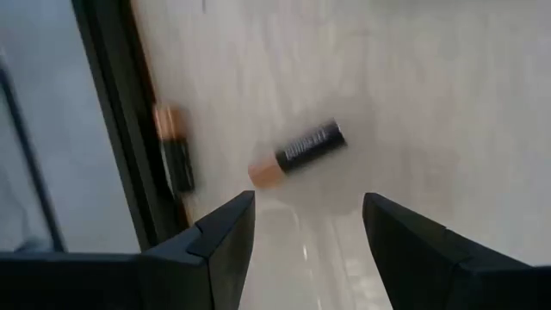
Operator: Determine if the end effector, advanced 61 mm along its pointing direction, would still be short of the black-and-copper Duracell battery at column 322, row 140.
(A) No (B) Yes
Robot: (A)
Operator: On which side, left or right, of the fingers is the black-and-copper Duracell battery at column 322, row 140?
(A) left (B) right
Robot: (B)
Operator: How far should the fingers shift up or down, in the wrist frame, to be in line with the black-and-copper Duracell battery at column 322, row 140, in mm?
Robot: up by 18 mm
